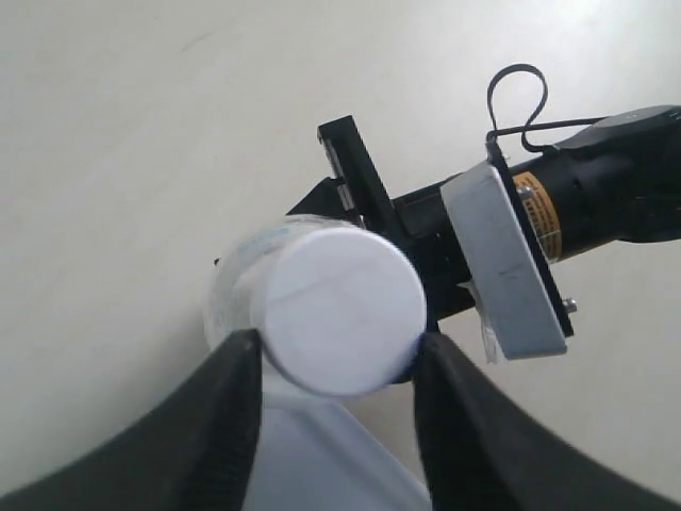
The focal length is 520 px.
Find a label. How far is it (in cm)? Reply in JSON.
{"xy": [540, 208], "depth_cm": 23.8}
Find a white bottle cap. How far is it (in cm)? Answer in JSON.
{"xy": [338, 306], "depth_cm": 11.1}
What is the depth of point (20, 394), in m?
0.29
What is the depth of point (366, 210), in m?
0.24
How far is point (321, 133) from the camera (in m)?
0.25
